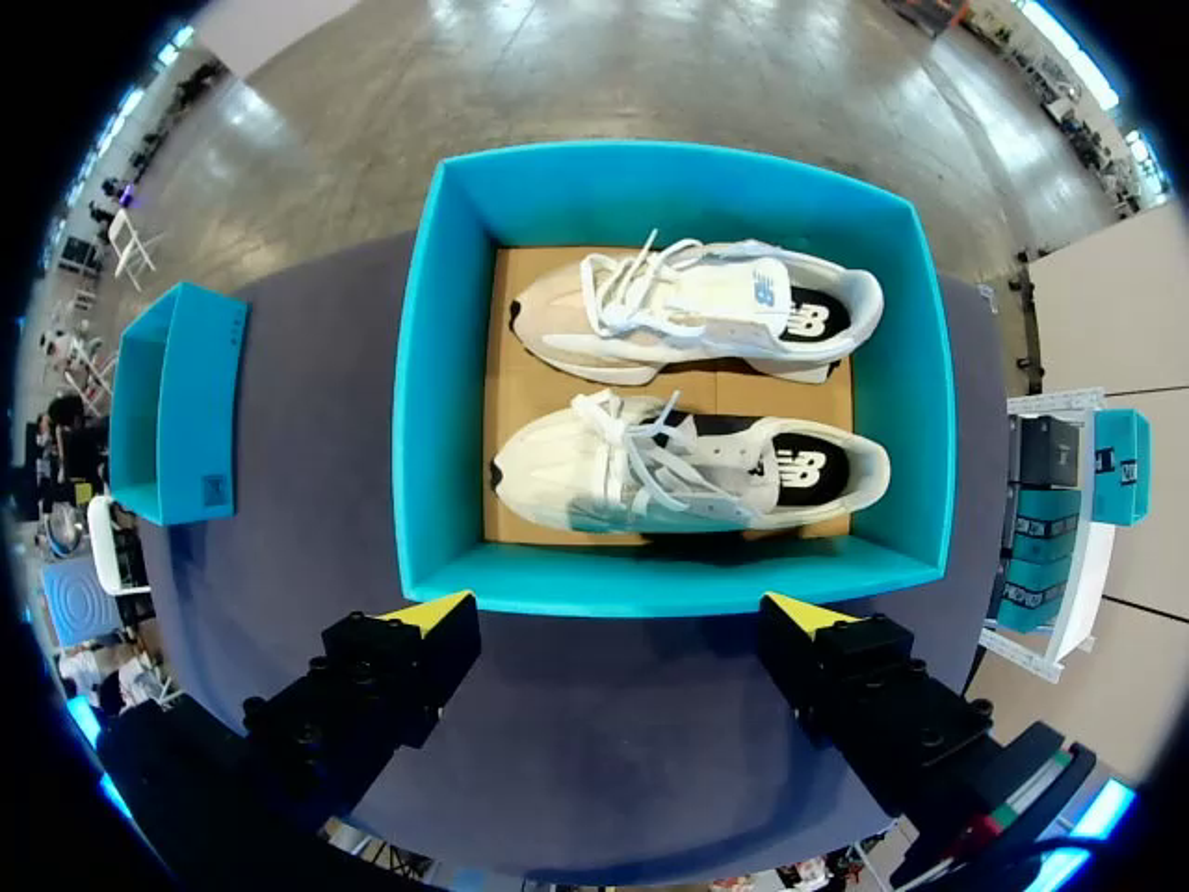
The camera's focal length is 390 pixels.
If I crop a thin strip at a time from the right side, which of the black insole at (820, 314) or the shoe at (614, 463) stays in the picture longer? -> The shoe.
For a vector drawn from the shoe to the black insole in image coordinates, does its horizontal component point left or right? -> Right.
